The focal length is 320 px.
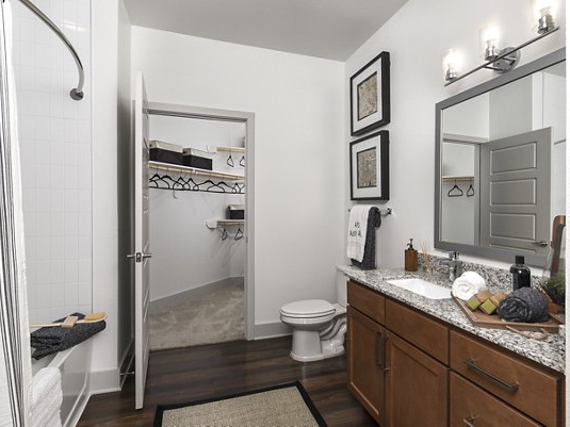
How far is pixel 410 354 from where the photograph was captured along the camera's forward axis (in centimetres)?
141

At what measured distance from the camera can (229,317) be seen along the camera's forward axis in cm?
355

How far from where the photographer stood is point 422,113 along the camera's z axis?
7.01 ft

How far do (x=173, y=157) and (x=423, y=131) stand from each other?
110 inches

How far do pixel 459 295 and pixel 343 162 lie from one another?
6.92ft

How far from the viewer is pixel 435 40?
2025 mm

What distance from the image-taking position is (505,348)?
978 mm

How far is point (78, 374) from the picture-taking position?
6.22 feet

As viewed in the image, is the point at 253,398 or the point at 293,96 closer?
the point at 253,398

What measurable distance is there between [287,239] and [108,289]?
5.06 ft

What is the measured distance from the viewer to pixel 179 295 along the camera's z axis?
408 cm

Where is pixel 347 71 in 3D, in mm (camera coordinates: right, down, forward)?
(623, -1400, 3165)

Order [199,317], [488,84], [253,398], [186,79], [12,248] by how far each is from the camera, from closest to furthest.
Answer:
1. [12,248]
2. [488,84]
3. [253,398]
4. [186,79]
5. [199,317]

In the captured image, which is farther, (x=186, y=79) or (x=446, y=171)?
(x=186, y=79)

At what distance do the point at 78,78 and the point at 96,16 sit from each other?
0.42m

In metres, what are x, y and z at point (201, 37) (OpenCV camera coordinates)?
(-0.72, -1.53, 2.82)

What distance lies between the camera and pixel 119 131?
7.52ft

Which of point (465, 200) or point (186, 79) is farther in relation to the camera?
point (186, 79)

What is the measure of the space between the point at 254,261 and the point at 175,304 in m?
1.63

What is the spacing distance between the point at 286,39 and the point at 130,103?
143cm

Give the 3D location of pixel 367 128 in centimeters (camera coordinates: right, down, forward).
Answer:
(70, -73, 274)

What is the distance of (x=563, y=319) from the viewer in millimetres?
1059

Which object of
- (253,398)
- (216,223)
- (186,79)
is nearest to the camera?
(253,398)
